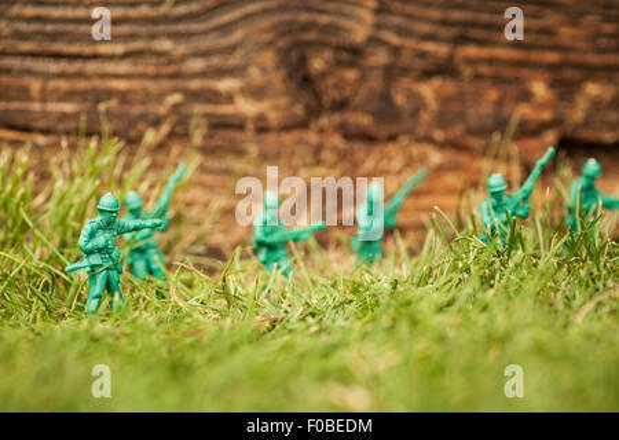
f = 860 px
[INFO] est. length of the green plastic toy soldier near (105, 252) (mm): 48
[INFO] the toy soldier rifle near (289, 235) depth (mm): 422
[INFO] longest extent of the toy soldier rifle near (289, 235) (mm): 36
